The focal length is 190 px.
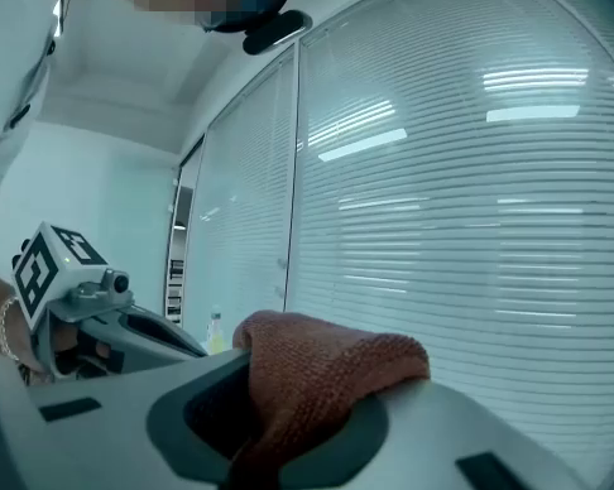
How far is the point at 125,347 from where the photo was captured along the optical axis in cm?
8.4

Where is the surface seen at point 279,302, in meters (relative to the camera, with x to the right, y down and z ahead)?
(-0.090, 0.196, 0.626)

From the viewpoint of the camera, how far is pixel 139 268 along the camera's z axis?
1615 millimetres

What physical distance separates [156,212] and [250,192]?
1.745 meters

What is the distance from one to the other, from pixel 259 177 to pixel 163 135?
209.6cm

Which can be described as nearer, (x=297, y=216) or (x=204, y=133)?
(x=297, y=216)

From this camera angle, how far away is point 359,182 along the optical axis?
0.505m

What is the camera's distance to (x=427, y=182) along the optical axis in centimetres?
39.3

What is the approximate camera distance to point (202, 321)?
101.6cm

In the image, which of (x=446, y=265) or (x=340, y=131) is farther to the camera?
(x=340, y=131)

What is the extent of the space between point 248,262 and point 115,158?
2.185 metres

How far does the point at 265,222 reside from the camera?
72.9cm

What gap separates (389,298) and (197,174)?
1484mm

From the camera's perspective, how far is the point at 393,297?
41.9cm

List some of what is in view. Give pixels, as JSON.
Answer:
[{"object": "cloth", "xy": [330, 365]}]

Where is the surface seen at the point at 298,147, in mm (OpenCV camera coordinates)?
(-22, -353, 652)

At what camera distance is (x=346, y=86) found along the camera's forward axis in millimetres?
543

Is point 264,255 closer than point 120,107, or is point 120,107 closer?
point 264,255
